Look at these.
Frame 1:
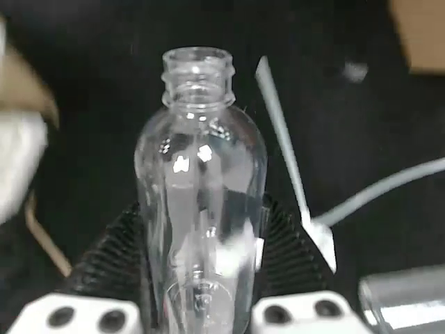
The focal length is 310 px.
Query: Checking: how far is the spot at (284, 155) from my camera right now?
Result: 17.6 centimetres.
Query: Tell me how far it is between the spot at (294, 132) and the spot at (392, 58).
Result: Roughly 6.2 centimetres in a straight line.
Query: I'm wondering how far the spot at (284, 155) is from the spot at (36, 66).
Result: Around 14.1 centimetres.
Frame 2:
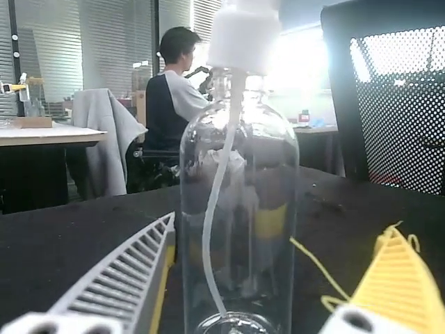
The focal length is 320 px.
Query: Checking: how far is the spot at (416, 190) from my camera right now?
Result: The depth is 39.1 centimetres.
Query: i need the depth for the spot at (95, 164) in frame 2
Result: The camera is 160.3 centimetres from the spot at (95, 164) in frame 2.
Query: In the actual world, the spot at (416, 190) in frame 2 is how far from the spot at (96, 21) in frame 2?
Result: Looks like 274.8 centimetres.
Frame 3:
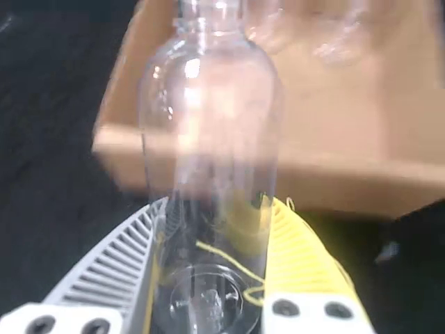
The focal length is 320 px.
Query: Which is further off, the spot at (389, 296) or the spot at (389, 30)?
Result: That's the spot at (389, 30).
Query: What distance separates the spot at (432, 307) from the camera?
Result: Looks like 16.0 centimetres.
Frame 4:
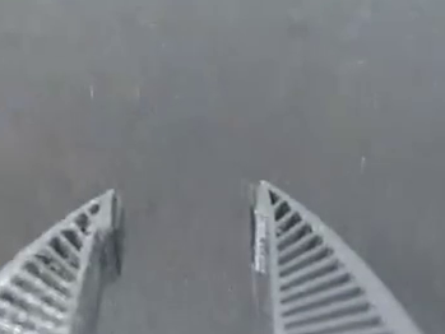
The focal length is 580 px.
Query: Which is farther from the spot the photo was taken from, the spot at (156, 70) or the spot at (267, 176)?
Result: The spot at (156, 70) is further.
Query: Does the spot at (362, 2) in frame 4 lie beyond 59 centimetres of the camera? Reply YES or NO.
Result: NO
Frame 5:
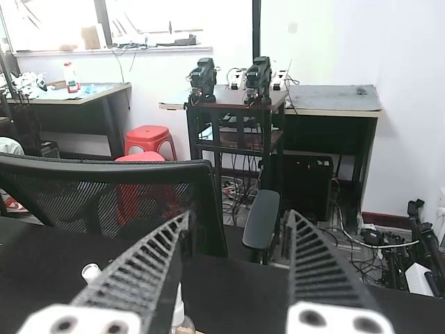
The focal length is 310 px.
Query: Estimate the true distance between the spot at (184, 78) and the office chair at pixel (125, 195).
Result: Straight line: 159.2 centimetres.
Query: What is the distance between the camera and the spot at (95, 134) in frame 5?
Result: Its depth is about 233.5 centimetres.
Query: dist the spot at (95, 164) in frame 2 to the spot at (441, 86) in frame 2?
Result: The distance is about 152.7 centimetres.
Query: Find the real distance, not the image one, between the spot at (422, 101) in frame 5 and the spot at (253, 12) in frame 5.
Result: ~89.2 centimetres
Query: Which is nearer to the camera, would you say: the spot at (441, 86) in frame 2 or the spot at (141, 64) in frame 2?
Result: It looks like the spot at (441, 86) in frame 2 is nearer.
